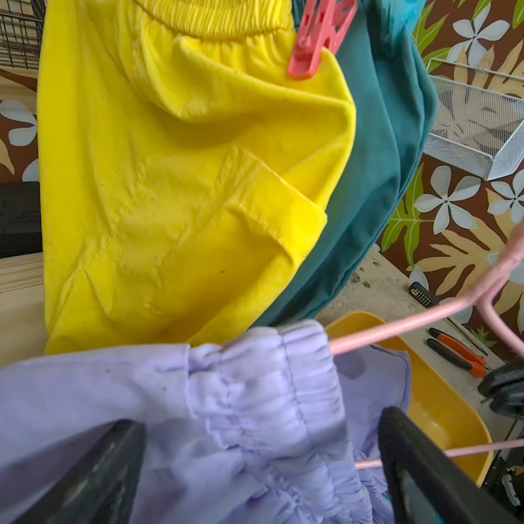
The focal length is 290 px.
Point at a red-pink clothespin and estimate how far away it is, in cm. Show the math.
Location: (324, 28)
Opposite edges: (298, 31), (340, 44)
Size in pixels = √((340 − 298)² + (44 − 31)²) = 44 px
True size ≈ 2.1 cm
Distance = focal length × true size ÷ size in pixels = 290 × 2.1 ÷ 44 = 13.8 cm
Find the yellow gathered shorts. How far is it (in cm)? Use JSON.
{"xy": [195, 151], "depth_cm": 21.3}
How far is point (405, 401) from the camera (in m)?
0.313
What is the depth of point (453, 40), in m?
0.612
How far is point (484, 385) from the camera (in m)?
0.140
